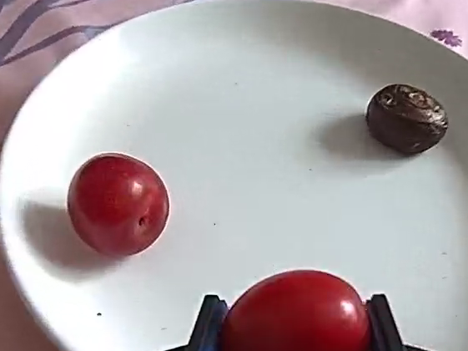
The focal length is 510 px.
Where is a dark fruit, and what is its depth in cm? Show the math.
Location: (405, 115)
Edge pixels: (371, 99), (441, 138)
Span in the image = √((441 − 371)² + (138 − 99)²) = 80 px
True span ≈ 4.1 cm
Depth = focal length × true span / span in the image = 510 × 4.1 / 80 = 26.1 cm
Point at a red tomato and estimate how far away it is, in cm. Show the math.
Location: (298, 334)
Edge pixels: (221, 334), (369, 334)
Span in the image = 369 − 221 = 148 px
True span ≈ 3.2 cm
Depth = focal length × true span / span in the image = 510 × 3.2 / 148 = 11.0 cm
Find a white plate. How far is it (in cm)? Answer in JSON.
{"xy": [242, 96], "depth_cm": 27.6}
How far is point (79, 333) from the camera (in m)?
0.15
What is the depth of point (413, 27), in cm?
37.5
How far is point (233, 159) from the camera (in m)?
0.24
